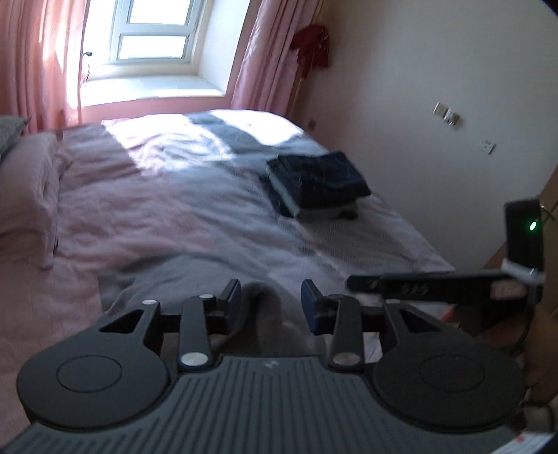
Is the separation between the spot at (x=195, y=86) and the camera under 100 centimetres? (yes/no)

no

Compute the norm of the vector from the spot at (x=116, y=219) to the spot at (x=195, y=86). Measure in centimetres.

I'd say 181.3 centimetres.

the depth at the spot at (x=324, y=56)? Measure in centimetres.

It's about 177.0 centimetres away.

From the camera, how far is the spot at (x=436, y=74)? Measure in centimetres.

Around 128.3 centimetres.

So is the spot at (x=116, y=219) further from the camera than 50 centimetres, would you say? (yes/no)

yes

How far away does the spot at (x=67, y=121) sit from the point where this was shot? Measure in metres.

1.203 metres from the camera.

